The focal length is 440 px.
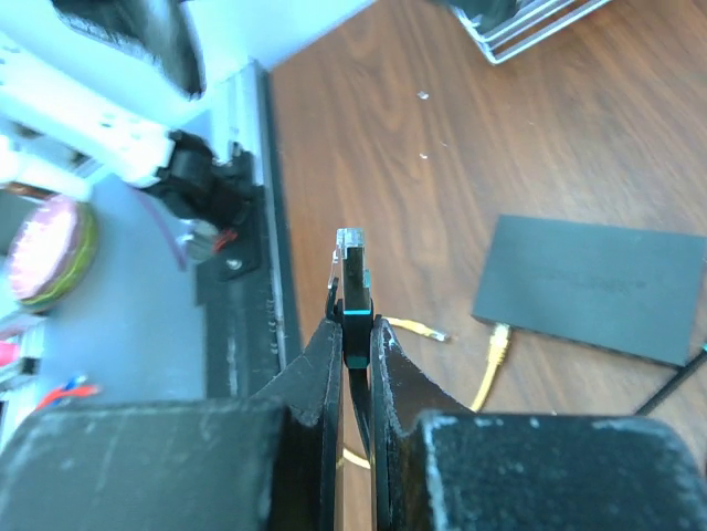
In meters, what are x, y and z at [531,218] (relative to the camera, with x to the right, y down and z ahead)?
(0.153, -0.048, 0.390)

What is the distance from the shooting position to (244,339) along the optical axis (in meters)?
0.537

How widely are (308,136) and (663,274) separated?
0.460 m

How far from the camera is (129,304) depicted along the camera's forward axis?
0.681m

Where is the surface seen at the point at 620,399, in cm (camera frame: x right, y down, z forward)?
(20.0, 9.9, 33.3)

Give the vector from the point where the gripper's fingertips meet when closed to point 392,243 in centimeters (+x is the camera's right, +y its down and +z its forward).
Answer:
(3.5, -4.9, 33.4)

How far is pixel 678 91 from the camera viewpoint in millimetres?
387

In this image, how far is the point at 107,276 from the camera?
74.3cm

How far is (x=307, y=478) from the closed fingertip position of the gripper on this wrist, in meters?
0.099

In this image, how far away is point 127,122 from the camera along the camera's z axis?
452 mm

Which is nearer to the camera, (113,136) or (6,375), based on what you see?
(113,136)

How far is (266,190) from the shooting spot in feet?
1.997

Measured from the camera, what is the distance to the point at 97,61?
0.689 meters

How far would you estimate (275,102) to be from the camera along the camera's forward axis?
2.228 ft

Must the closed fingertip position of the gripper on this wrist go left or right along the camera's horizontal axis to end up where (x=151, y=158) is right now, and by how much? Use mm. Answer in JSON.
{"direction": "left", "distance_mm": 226}

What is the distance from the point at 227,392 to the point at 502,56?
506mm

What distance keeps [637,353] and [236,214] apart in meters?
0.480

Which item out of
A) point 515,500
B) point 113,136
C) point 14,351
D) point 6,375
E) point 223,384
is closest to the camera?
point 515,500

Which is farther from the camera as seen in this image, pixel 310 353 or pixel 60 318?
pixel 60 318

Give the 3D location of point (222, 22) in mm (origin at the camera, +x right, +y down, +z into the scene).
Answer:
(-215, -384, 662)

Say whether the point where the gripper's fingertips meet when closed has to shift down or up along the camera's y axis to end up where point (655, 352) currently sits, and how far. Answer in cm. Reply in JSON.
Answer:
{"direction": "down", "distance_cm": 4.0}

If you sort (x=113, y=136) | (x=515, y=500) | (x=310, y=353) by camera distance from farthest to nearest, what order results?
1. (x=113, y=136)
2. (x=310, y=353)
3. (x=515, y=500)

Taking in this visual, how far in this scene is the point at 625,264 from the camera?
1.113 feet

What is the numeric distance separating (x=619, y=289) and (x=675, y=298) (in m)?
0.037

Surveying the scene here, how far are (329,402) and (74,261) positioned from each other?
2.837ft

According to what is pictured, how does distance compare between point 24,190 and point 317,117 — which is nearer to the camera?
point 317,117

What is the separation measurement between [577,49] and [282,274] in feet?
1.366
